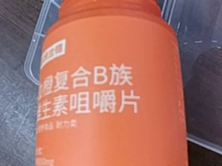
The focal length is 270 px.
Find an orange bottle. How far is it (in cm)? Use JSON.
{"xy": [107, 121], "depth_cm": 7.0}
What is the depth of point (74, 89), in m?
0.075
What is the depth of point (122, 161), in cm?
6.7
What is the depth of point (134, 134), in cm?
7.0
